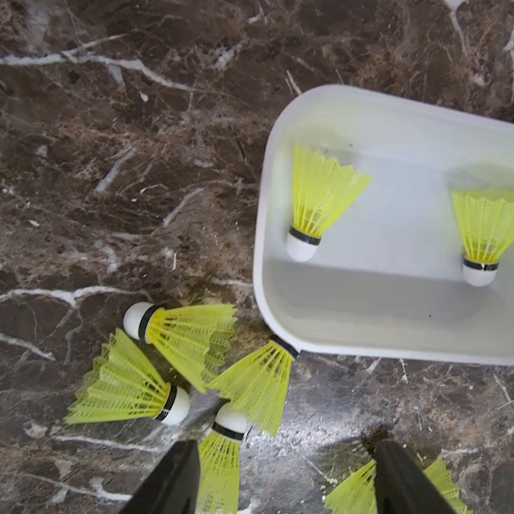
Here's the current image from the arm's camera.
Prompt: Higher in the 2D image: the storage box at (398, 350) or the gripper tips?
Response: the storage box at (398, 350)

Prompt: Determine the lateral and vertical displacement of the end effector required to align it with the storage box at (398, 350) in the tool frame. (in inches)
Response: right 3.1, then down 2.1

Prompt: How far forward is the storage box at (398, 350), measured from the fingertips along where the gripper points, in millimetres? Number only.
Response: 112

